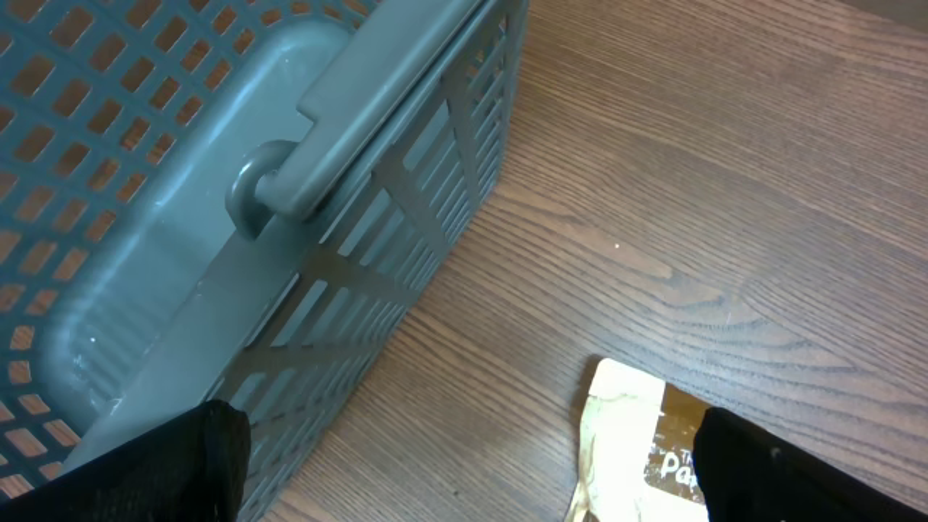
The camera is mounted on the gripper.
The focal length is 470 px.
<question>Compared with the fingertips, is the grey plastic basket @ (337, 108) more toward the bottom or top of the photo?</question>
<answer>top</answer>
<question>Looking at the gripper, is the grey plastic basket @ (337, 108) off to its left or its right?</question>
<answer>left</answer>
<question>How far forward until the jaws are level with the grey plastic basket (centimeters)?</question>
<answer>2.2 cm</answer>
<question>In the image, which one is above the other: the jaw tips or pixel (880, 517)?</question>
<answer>the jaw tips</answer>
